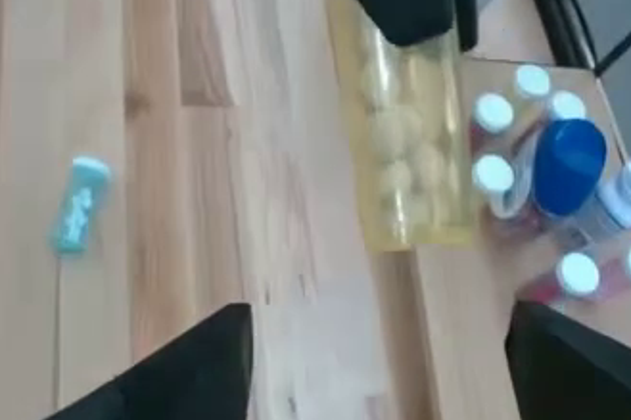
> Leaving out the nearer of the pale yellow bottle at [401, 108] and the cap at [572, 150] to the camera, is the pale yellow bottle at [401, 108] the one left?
No.
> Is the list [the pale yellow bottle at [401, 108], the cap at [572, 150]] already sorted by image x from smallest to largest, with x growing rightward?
Yes.
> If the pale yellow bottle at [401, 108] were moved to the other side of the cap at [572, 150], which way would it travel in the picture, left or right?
Right.
